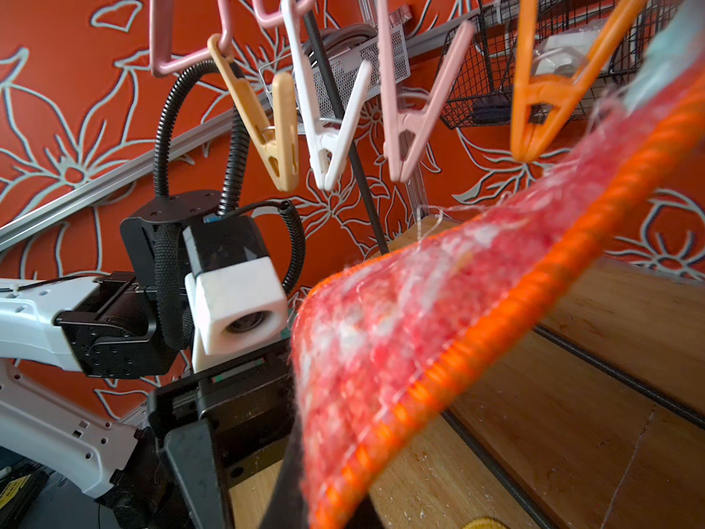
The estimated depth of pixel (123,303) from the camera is 22.6 cm.
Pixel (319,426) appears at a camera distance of 7.6 cm.
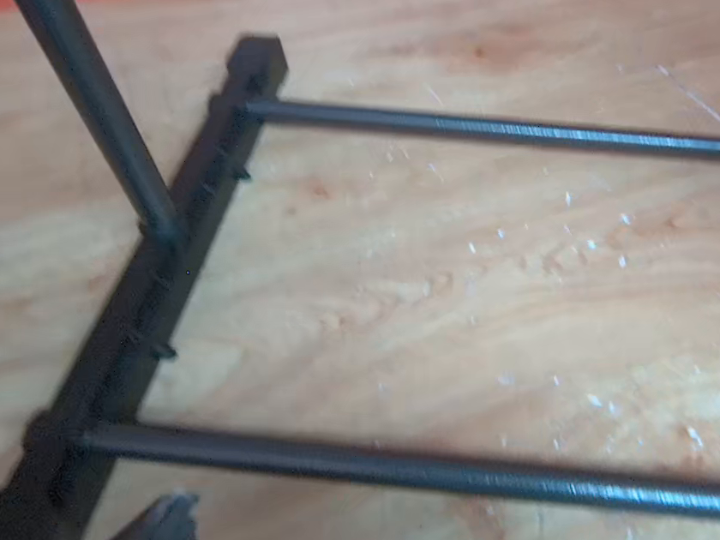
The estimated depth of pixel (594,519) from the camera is 22.2 cm.
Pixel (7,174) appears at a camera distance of 37.1 cm.
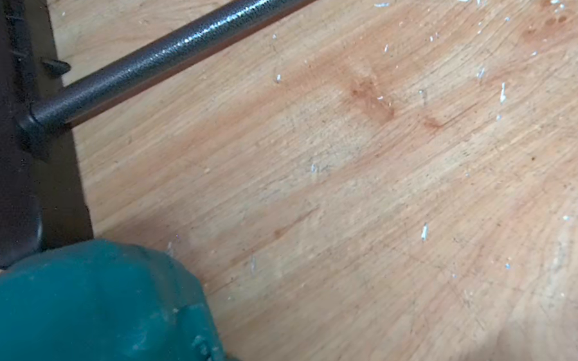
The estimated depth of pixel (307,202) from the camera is 18.2 cm.
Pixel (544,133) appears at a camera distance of 15.6 cm.
